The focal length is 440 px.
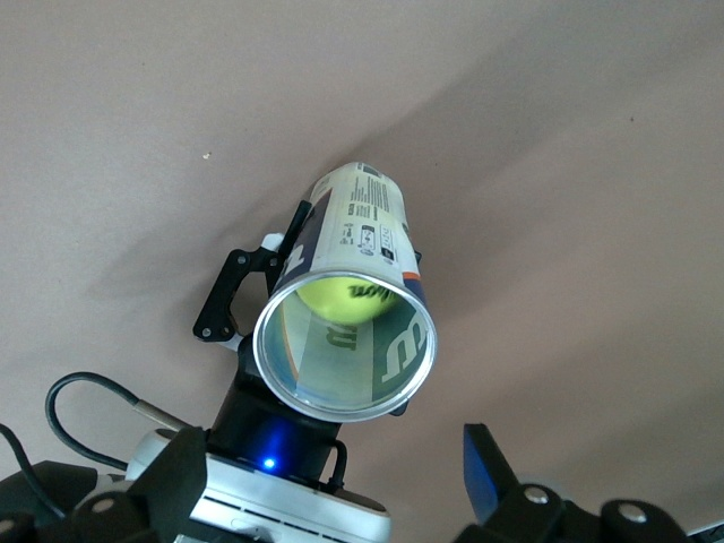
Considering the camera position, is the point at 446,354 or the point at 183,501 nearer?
the point at 183,501

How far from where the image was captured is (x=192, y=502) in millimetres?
137

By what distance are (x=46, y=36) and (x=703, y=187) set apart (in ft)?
1.706

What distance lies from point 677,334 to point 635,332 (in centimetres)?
4.5

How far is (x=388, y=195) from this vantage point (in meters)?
0.284

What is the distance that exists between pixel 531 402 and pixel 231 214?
0.380 metres

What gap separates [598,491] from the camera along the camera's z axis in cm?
58.0

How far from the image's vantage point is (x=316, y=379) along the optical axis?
217 millimetres

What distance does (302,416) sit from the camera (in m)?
0.239

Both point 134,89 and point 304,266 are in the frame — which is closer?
point 304,266

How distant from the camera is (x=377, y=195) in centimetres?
27.2

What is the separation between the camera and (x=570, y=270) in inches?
16.04

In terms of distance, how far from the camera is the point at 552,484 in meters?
0.561

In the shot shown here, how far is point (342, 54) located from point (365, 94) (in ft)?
0.104

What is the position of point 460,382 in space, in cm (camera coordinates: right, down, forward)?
(10.5, 11.9, 47.5)

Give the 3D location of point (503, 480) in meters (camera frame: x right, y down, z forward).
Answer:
(0.037, 0.054, 0.114)

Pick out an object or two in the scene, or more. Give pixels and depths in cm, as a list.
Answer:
- ball [345,299]: 23.9 cm

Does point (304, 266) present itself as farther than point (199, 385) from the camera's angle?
No
